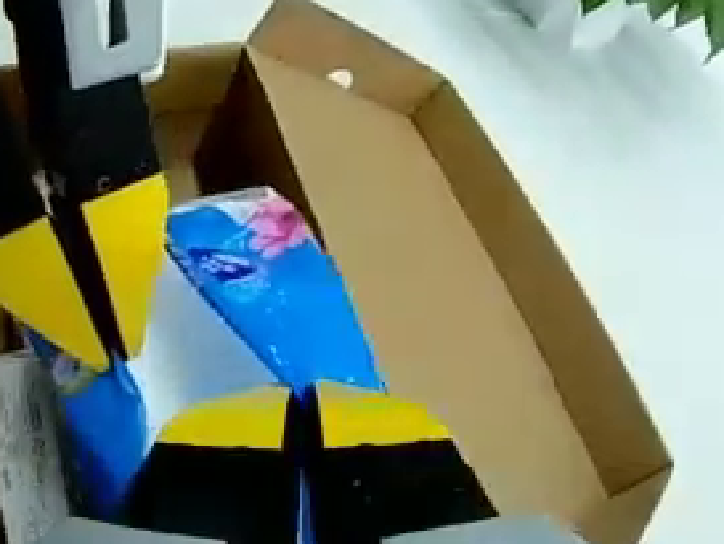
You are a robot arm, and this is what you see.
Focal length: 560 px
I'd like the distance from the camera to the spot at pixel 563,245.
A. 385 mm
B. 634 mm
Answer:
A
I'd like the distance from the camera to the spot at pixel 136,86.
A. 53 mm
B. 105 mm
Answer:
B
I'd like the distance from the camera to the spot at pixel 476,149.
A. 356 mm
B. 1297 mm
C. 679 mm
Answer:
A
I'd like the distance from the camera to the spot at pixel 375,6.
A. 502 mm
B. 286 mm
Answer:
A
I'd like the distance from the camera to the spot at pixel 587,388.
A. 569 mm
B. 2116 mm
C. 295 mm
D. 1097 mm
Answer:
C
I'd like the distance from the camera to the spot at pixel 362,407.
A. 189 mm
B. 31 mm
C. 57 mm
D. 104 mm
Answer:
D
